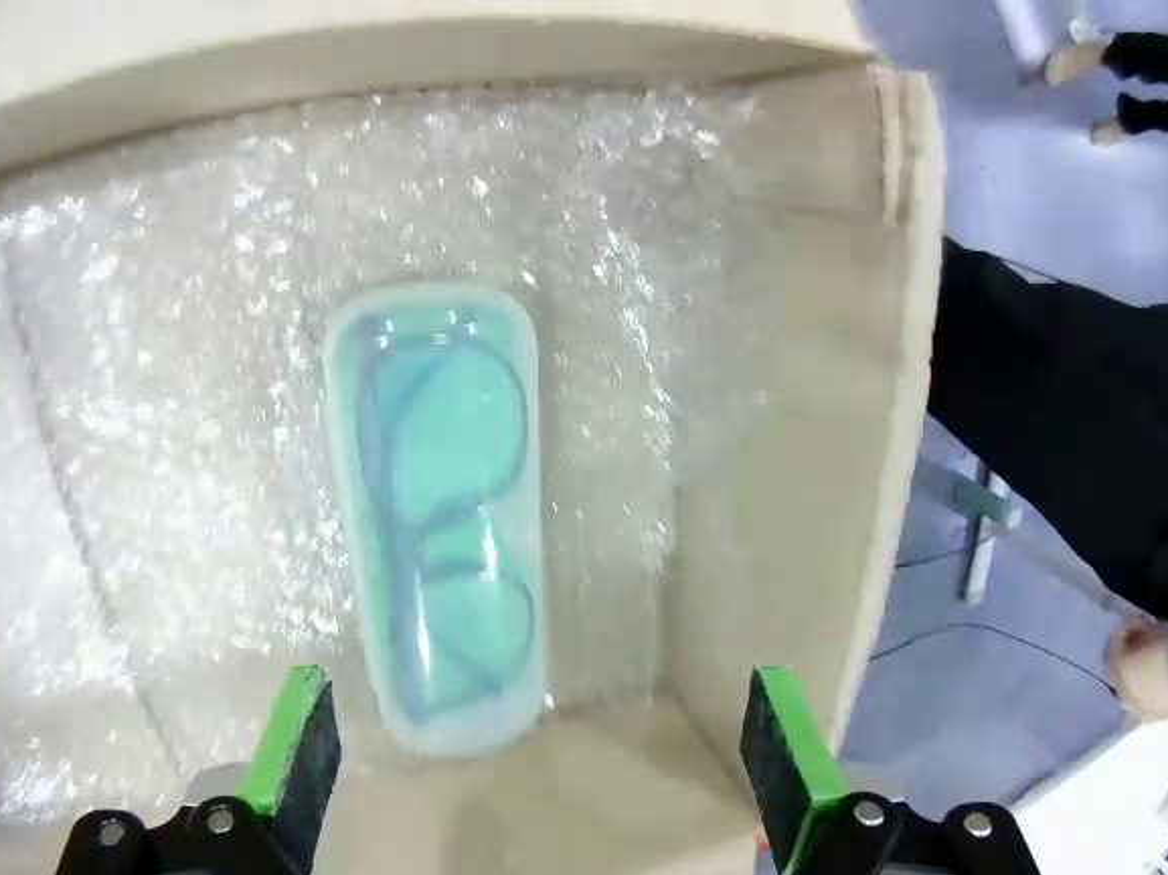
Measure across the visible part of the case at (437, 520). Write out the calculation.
Actual size ≈ 5.9 cm
Opposite edges: (345, 523), (539, 518)
Apparent size = √((539 − 345)² + (523 − 518)²) = 194 px
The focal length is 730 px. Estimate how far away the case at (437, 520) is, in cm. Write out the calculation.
Depth = focal length × actual size ÷ apparent size = 730 × 5.9 ÷ 194 = 22.2 cm
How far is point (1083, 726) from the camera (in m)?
2.480
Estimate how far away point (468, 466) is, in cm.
20.8
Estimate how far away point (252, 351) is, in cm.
19.8
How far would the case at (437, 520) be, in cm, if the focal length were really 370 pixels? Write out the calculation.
Depth = focal length × actual size ÷ apparent size = 370 × 5.9 ÷ 194 = 11.3 cm
